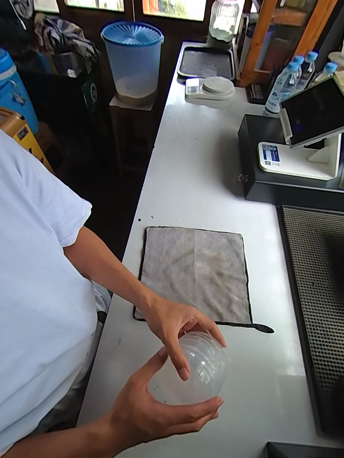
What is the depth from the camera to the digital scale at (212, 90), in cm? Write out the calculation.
Edge pixels: (185, 88), (235, 88)
Actual size across the line of sight ≈ 24.0 cm
Apparent size = 235 - 185 = 50 px
Focal length ≈ 200 px
Depth = focal length · actual size / apparent size = 200 · 24.0 / 50 = 96.0 cm
